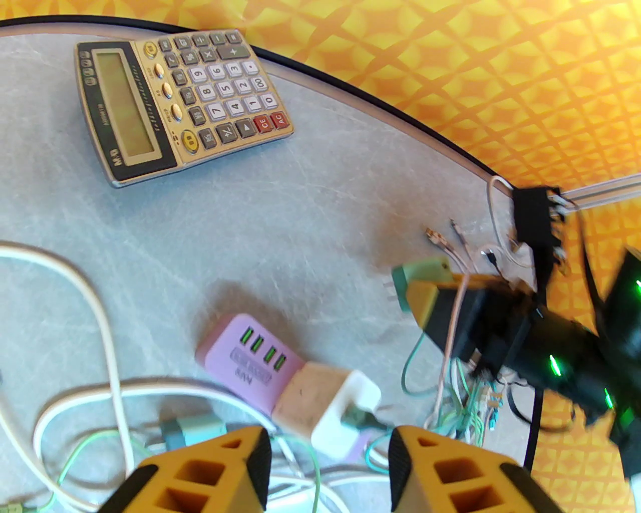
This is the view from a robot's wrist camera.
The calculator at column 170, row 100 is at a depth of 21.2 centimeters.
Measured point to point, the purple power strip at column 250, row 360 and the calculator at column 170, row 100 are 20.3 centimeters apart.
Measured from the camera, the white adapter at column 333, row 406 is 18.6 centimeters away.
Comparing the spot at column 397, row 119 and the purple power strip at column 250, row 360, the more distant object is the spot at column 397, row 119.
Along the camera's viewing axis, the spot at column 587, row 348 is 17.6 centimeters out.
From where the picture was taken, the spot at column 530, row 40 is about 23.2 centimeters away.
